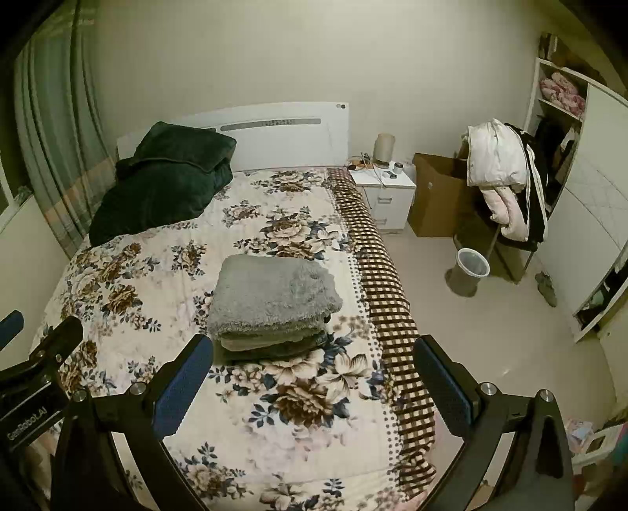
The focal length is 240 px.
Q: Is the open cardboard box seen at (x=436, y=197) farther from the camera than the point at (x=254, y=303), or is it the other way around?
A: The open cardboard box seen at (x=436, y=197)
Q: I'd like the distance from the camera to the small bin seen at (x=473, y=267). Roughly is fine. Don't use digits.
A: One hundred thirty-seven centimetres
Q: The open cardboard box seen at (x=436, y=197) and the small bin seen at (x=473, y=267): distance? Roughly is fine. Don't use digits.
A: Fifty-eight centimetres
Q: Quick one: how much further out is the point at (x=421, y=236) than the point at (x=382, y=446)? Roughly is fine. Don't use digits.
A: One hundred thirty-six centimetres
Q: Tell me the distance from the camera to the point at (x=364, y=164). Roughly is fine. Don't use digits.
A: One hundred sixty-five centimetres
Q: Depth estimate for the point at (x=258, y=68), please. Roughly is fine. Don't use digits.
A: One hundred sixteen centimetres
